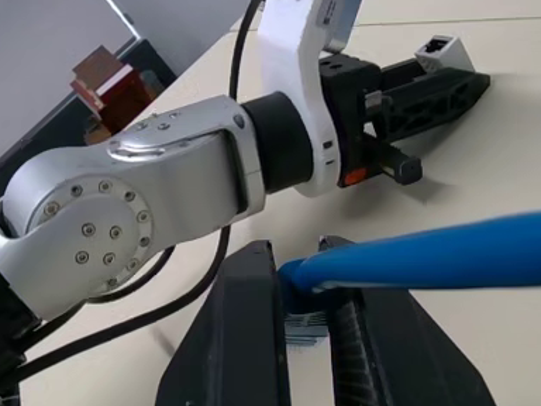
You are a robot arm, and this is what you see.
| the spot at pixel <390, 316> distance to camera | 7.3 centimeters |
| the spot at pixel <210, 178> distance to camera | 25.7 centimeters |
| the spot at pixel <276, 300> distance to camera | 7.5 centimeters |
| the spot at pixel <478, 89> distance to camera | 30.6 centimeters |
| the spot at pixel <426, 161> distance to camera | 30.0 centimeters |
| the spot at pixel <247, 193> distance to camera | 26.6 centimeters |
